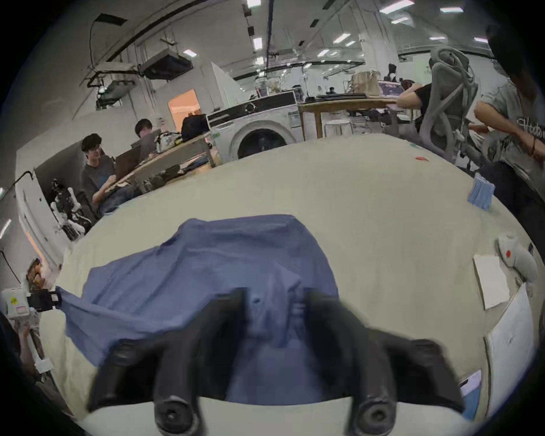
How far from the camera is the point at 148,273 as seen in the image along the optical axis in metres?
0.243

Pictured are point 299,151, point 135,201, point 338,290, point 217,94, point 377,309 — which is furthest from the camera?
point 217,94

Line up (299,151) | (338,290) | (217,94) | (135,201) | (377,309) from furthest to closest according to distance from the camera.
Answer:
(217,94), (135,201), (299,151), (338,290), (377,309)

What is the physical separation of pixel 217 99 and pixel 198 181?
5605mm

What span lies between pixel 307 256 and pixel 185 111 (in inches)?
256.60

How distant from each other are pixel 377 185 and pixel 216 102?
19.929ft

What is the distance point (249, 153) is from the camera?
3.550 feet

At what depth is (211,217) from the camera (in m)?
0.374

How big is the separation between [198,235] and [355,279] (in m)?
0.238

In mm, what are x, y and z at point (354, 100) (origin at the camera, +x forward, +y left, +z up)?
(820, -531, 767)

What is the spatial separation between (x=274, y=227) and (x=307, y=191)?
15.8 centimetres

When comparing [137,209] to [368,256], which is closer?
[368,256]

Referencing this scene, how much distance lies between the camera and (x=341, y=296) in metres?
0.162

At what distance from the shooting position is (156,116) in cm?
410.9

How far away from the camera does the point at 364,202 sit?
0.278 metres

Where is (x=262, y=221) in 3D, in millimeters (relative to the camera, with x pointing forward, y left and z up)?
(253, 15, -6)

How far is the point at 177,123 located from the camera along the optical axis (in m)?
4.677

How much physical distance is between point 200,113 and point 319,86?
4978 mm

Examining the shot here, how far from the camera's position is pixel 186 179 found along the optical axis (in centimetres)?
77.5

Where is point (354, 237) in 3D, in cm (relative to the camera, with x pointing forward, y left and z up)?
(22.2, -11.9, -2.9)

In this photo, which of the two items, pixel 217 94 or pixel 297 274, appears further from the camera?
pixel 217 94

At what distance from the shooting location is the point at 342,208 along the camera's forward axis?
282 millimetres

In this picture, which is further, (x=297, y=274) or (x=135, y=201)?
(x=135, y=201)
